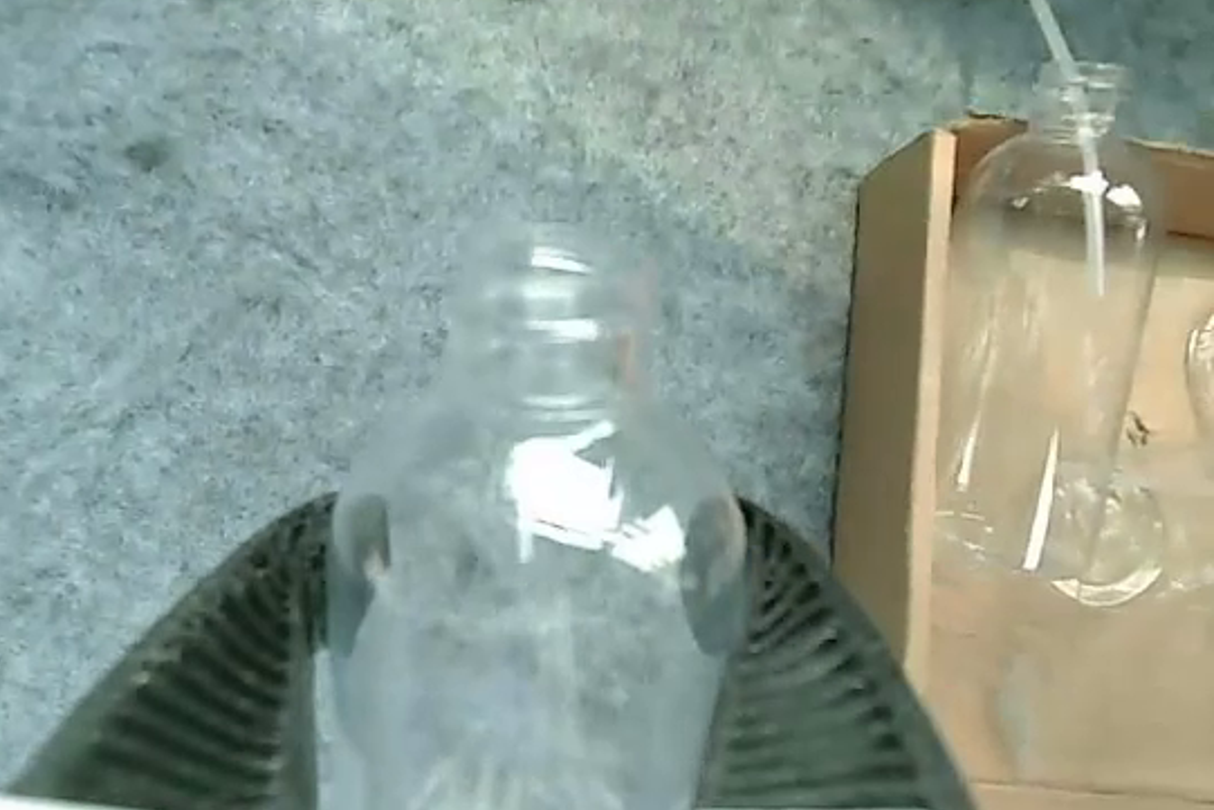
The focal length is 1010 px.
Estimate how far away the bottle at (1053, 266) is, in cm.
25.1
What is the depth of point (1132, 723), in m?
0.257
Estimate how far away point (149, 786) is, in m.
0.079
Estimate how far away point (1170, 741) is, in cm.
25.7
